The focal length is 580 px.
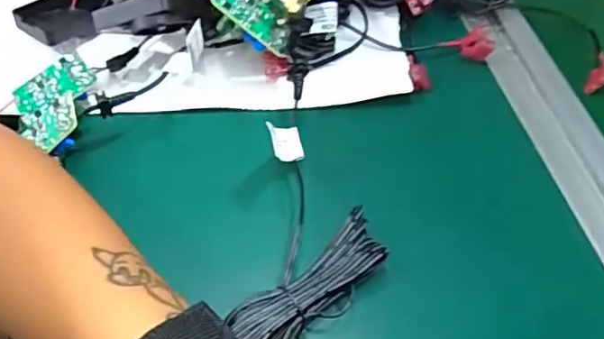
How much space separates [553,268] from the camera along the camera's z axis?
0.300m

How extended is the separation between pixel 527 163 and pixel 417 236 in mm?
81

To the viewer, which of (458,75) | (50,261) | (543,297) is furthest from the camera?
(458,75)

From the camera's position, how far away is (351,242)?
28.1cm

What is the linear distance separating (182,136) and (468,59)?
0.185 m

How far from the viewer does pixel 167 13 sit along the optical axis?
32.8 centimetres

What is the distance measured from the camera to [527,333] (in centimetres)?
27.8

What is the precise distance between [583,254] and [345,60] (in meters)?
0.181

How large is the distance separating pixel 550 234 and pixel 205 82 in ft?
0.727

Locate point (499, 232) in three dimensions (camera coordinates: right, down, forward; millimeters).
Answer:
(103, 34, 313)

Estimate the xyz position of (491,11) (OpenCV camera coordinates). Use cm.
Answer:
(12.3, -10.2, 40.5)

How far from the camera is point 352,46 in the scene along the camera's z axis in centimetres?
39.3

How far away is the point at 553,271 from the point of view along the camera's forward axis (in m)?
0.298

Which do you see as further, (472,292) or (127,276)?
(472,292)

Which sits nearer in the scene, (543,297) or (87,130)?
(543,297)

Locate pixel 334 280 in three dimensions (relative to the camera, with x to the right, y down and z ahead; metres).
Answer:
(0.015, 0.053, 0.272)

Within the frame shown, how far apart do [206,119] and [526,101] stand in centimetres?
19.4

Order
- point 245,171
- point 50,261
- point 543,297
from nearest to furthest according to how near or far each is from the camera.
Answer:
1. point 50,261
2. point 543,297
3. point 245,171

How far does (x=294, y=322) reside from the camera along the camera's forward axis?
0.874ft

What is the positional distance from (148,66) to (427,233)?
0.692ft

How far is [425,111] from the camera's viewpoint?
0.362 meters

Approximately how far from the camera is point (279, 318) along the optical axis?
264mm
